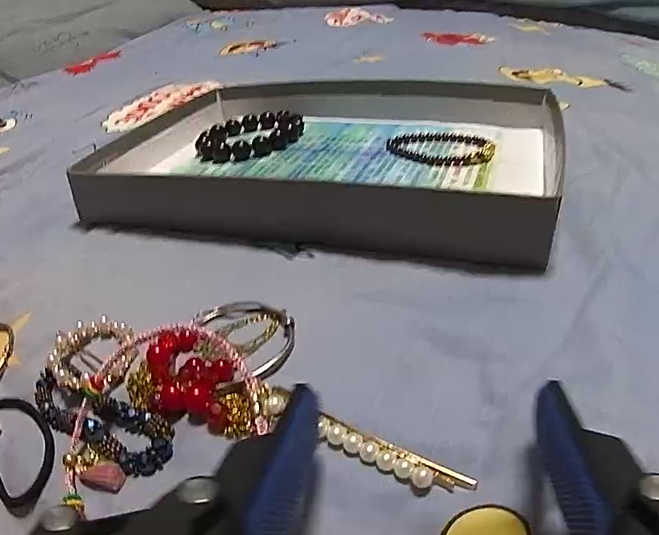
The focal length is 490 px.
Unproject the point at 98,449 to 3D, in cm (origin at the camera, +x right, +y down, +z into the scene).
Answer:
(-8.1, 6.0, 14.7)

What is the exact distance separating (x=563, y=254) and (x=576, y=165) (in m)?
0.112

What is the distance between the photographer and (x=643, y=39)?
830 millimetres

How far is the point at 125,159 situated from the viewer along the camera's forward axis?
1.131 feet

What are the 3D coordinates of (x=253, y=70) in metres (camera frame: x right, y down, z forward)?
(-0.109, -0.259, 0.617)

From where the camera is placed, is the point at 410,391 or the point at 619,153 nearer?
the point at 410,391

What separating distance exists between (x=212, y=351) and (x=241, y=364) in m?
0.017

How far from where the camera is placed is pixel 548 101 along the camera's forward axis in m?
0.319

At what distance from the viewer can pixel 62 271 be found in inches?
9.89

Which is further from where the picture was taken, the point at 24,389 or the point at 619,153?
the point at 619,153

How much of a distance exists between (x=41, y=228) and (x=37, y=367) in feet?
0.511

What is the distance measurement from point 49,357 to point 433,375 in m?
0.156

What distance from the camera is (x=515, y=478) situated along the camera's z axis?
12.2 centimetres

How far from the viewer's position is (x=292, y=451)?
0.099m

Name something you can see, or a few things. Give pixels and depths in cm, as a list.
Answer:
- pearl hair clip (397, 458): 13.2 cm

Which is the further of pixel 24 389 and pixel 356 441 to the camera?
pixel 24 389

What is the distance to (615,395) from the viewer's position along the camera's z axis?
136 mm

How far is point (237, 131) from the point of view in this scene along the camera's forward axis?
40.2 cm
